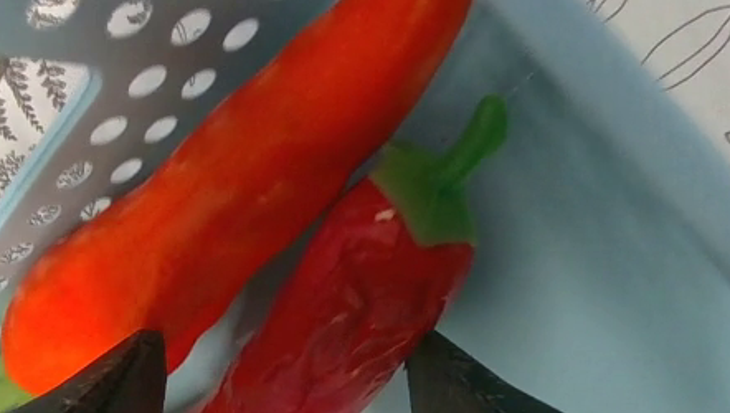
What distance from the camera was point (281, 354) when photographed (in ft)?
0.459

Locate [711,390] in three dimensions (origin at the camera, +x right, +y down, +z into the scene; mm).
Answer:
(65, 35, 141)

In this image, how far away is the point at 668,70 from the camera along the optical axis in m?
0.136

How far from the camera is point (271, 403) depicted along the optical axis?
0.143 m

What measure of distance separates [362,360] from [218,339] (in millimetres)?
58

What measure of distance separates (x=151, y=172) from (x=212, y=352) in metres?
0.052

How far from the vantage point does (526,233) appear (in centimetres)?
15.1

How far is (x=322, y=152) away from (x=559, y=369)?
0.068 metres

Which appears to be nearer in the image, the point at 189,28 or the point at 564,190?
the point at 189,28

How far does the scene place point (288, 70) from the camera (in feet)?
0.418

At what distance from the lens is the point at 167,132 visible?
0.483 feet

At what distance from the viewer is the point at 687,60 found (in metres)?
0.134

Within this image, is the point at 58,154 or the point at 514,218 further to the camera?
the point at 514,218

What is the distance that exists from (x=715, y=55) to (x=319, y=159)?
7.1 cm

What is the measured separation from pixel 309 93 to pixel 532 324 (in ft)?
0.225

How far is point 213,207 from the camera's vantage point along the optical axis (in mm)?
135

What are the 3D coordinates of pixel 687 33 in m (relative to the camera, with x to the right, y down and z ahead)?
(0.056, -0.030, 0.134)

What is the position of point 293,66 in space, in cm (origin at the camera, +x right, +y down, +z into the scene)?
(-1.3, -2.4, 12.7)

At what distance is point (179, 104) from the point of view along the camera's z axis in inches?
5.55

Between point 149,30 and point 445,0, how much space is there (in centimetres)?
4.9
